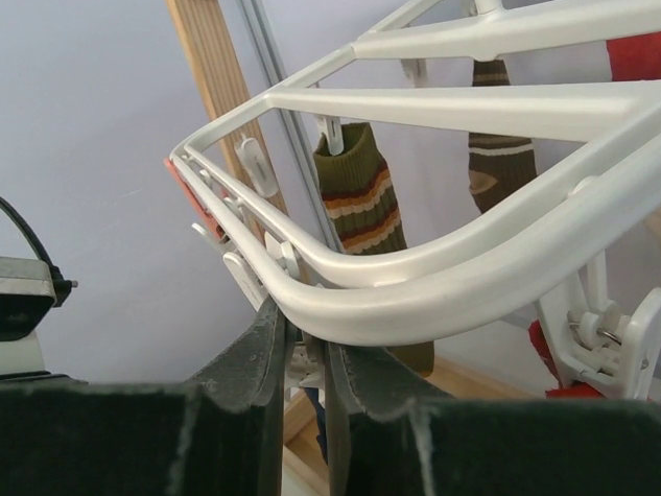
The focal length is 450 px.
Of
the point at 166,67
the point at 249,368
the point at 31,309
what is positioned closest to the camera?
the point at 249,368

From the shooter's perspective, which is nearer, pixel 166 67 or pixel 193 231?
pixel 166 67

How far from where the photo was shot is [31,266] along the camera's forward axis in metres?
0.22

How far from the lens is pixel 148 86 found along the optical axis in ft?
2.33

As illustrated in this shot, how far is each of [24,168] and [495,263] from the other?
0.73 m

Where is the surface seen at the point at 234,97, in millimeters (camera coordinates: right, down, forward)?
(-96, -149, 443)

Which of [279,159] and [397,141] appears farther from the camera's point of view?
[279,159]

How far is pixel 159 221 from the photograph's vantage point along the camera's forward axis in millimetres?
767

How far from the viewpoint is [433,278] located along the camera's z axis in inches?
3.79

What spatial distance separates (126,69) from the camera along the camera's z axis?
68.4 centimetres

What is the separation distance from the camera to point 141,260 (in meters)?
0.76

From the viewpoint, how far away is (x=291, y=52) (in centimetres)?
77.9

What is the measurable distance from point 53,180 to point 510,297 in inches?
28.70

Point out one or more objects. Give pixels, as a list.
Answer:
- hanger [451, 280]

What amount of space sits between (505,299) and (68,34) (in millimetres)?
746

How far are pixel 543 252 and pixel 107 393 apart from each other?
89 millimetres

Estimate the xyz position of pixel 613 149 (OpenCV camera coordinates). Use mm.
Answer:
(69, -24, 112)

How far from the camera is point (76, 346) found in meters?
0.72
